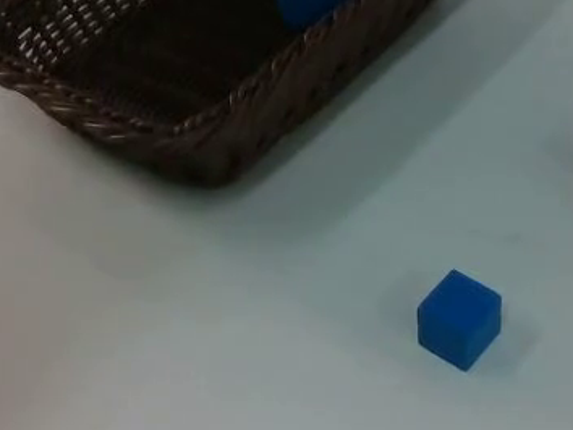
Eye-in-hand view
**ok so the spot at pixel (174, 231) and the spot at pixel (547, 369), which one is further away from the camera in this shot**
spot at pixel (174, 231)

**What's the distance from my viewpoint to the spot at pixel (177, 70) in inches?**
24.3

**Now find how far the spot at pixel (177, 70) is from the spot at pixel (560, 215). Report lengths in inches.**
9.9

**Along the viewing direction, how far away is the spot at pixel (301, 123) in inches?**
23.1

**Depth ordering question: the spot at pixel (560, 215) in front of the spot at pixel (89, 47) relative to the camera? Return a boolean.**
true

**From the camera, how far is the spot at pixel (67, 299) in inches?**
20.4

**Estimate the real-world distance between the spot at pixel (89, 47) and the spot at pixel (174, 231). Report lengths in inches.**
6.0

